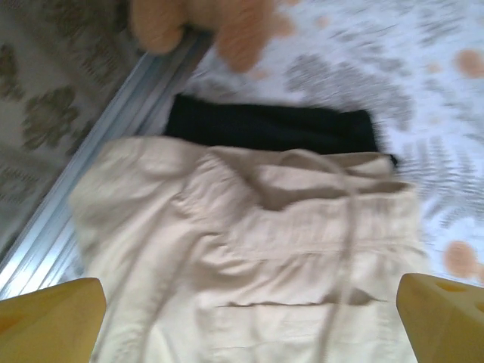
Query: How far to the left or right of where the gripper is pointing is the black strip at (272, 125)? (Unit: centimeters) Digits only. Use signs: + is left.
Result: -2.5
Query: Along the gripper's pointing direction, how far is the fingertip plane from the black strip at (272, 125)? (Unit: centimeters) Digits only.
Result: 21.8
Query: Would the gripper still be short of the beige cloth at (249, 228) after advancing 8 centimeters in the direction it points?
Result: Yes.
